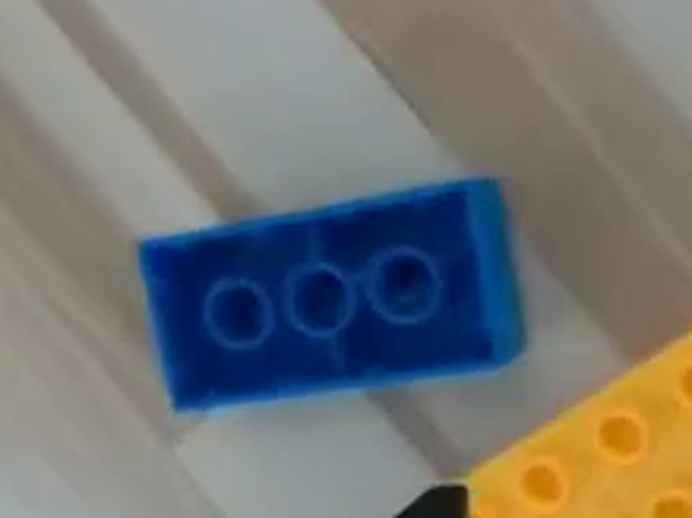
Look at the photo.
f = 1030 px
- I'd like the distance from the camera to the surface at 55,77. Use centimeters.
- Roughly 22.0 centimetres
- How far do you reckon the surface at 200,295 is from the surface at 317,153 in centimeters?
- Roughly 3.5 centimetres
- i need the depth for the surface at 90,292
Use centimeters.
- Roughly 22.4 centimetres
